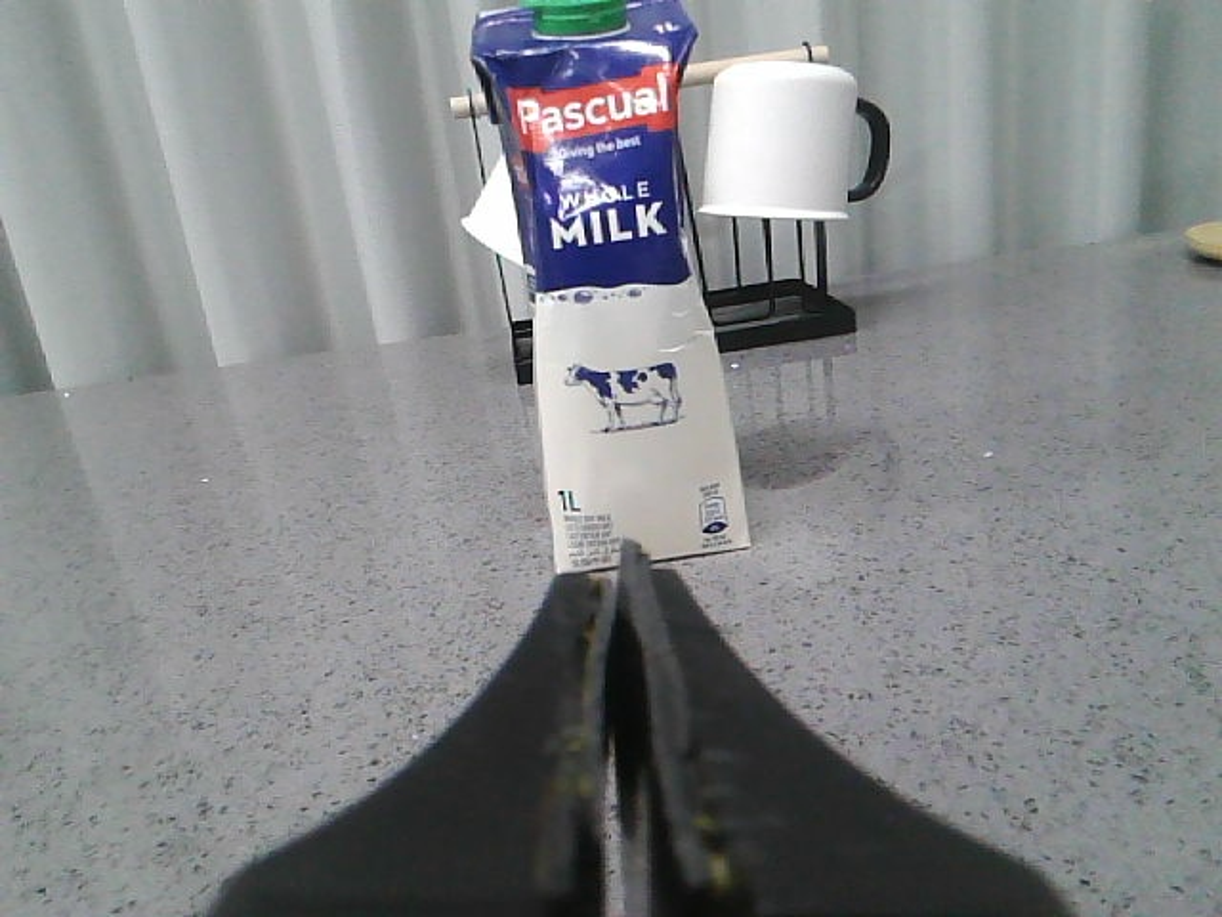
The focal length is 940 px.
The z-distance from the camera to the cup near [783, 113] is 54.1 cm.
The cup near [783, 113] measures 8.5 cm across.
